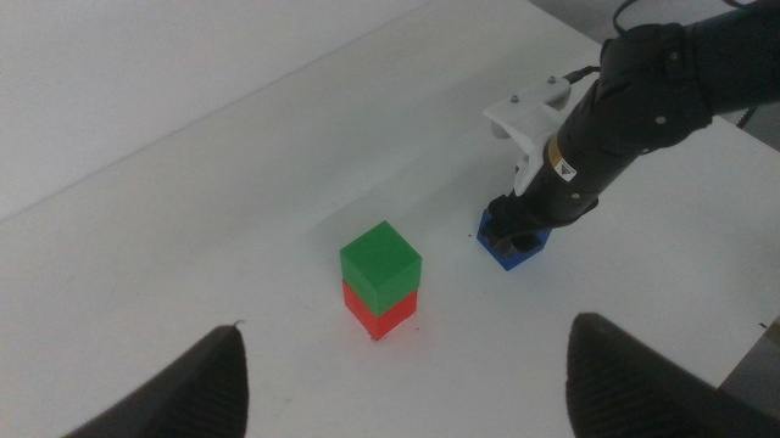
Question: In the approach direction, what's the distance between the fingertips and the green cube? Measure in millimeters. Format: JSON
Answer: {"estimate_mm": 314}

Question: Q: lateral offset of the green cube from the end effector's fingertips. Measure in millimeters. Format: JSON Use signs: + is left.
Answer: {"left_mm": 11}

